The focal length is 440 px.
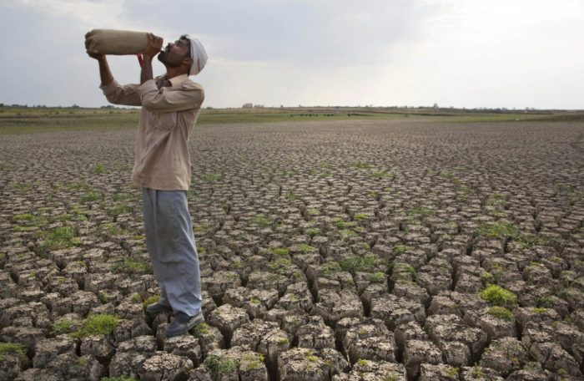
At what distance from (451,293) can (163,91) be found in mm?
2251

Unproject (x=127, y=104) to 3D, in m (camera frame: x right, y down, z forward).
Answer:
(-1.03, -0.54, 2.75)

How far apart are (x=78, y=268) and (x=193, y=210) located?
2.18m

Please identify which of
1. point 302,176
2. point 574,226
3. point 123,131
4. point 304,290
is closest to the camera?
point 304,290

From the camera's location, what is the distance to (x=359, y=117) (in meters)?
60.6

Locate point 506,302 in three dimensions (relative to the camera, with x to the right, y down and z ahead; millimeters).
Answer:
(1391, 721, 2842)

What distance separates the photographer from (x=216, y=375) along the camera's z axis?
2139 millimetres

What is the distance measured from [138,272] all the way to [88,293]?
1.53 ft

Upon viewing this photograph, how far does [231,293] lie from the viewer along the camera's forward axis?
3.03 m

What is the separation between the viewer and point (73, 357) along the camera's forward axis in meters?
2.26

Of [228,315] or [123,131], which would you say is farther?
[123,131]

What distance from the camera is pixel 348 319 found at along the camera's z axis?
265cm

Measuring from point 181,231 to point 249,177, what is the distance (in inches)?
224

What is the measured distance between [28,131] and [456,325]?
28410 millimetres

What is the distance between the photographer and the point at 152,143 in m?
2.47

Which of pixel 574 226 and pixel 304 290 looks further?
pixel 574 226

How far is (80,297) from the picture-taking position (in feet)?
9.66

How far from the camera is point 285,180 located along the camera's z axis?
7.88 m

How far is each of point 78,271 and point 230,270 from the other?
117 centimetres

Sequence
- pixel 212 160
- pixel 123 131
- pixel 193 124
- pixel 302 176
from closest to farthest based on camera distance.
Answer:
pixel 193 124 < pixel 302 176 < pixel 212 160 < pixel 123 131

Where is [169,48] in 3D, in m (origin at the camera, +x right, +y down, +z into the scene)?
(-0.68, -0.79, 2.44)

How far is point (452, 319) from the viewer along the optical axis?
2.63 metres

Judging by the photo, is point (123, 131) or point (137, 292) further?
point (123, 131)
